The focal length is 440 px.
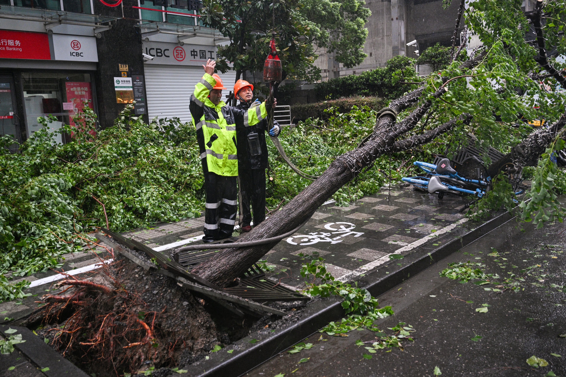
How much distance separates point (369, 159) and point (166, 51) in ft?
40.5

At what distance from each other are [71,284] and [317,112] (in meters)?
21.1

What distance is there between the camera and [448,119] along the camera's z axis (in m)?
6.40

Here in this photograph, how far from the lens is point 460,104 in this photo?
169 inches

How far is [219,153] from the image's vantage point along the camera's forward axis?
5.16 metres

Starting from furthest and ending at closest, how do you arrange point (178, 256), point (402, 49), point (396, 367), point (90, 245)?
point (402, 49), point (90, 245), point (178, 256), point (396, 367)

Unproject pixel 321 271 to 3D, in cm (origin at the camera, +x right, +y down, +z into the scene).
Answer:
(36, 77, 407)

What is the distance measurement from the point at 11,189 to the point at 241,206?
3137mm

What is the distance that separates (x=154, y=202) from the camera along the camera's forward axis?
23.4 feet

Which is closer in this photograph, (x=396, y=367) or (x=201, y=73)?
(x=396, y=367)

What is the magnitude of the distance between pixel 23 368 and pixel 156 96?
43.6 ft

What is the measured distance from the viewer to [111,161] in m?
7.41

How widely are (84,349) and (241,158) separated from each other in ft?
10.5

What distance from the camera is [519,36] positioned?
497 cm

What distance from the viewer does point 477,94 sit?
180 inches

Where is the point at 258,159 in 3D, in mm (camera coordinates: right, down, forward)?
(-331, -390, 5789)

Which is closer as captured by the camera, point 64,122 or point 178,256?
point 178,256

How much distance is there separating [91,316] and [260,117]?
299 cm

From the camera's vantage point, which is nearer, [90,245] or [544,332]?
[544,332]

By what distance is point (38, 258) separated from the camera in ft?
16.7

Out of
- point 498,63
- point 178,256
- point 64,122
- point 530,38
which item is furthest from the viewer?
point 530,38

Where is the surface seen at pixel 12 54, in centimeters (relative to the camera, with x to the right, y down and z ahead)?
(-689, -341, 1110)

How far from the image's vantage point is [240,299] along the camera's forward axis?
3260 millimetres
